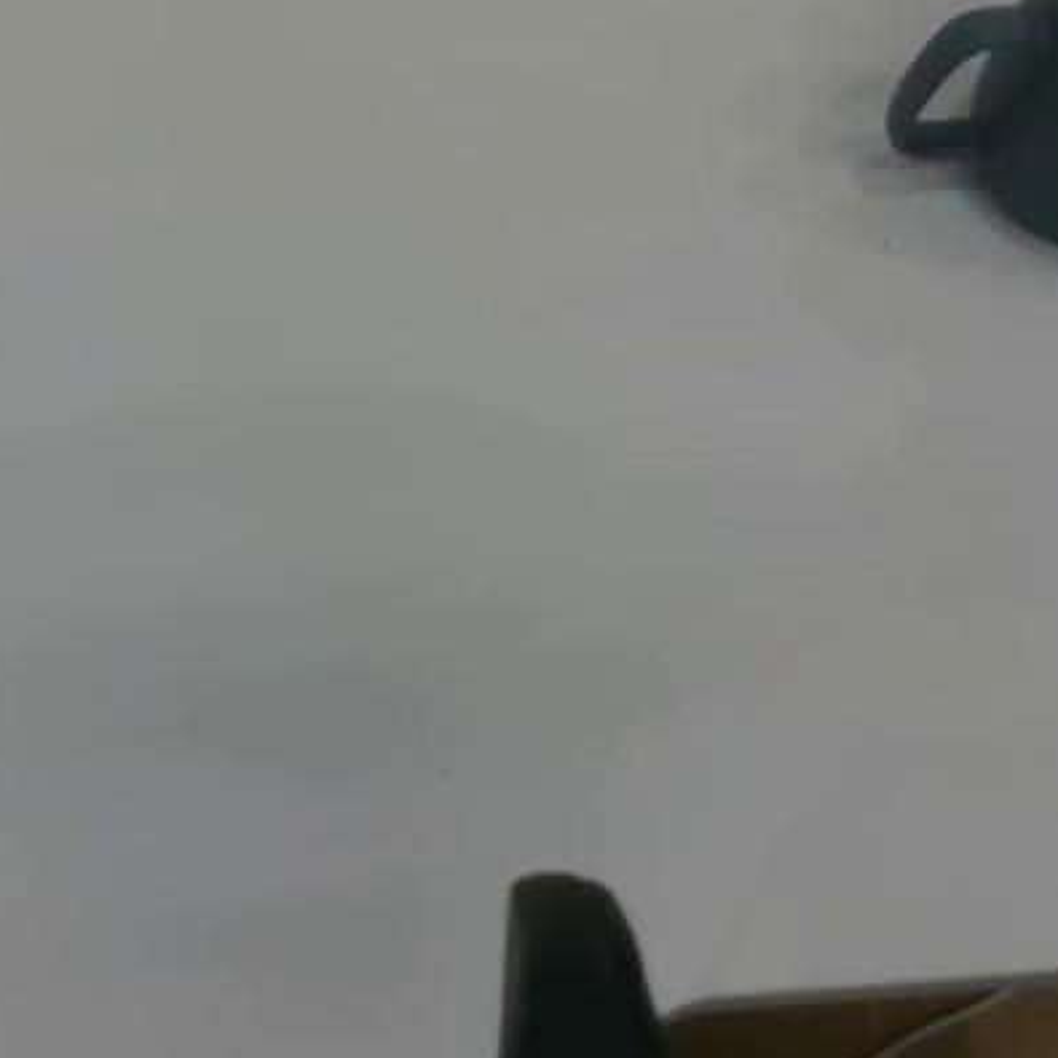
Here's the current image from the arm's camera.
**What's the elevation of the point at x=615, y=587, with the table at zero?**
0.0 inches

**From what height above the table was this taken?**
18.4 inches

